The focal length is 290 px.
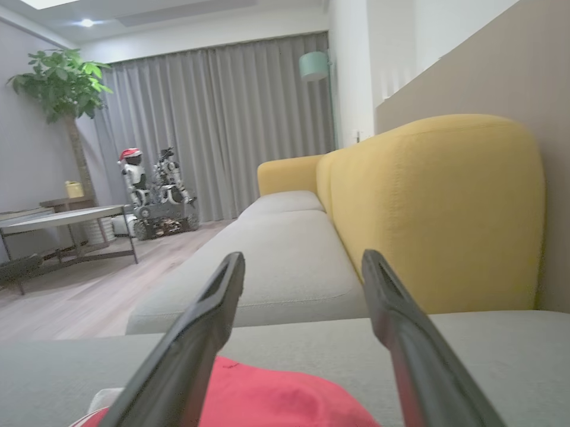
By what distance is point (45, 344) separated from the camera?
0.491m

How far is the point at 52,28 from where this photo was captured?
10.784 feet

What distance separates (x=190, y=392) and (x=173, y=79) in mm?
4236

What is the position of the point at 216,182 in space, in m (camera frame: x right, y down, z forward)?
(-0.880, -0.389, 3.876)

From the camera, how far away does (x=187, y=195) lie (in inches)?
137.47

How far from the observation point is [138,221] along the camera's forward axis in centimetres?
326.5

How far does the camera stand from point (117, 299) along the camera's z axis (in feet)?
5.312

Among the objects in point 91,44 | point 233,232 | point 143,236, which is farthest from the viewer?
point 91,44

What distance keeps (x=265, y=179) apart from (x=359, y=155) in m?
2.277

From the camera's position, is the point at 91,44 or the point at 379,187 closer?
the point at 379,187

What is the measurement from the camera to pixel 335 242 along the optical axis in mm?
1002

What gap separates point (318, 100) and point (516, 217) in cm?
345.3

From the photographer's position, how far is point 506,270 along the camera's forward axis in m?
0.514

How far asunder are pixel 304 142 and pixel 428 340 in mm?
3793

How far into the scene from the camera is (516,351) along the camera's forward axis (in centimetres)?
31.4

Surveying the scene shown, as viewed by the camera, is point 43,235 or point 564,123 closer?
point 564,123

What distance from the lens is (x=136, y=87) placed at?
148.03 inches

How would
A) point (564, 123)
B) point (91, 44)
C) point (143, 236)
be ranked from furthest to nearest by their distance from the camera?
point (91, 44) > point (143, 236) > point (564, 123)

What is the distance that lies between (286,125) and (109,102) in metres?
2.205

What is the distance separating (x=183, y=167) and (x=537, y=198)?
3.829 m

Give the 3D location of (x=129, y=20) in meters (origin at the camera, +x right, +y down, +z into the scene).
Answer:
(-1.703, -2.122, 3.395)

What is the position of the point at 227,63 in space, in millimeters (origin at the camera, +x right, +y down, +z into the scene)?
(-685, -1792, 3666)
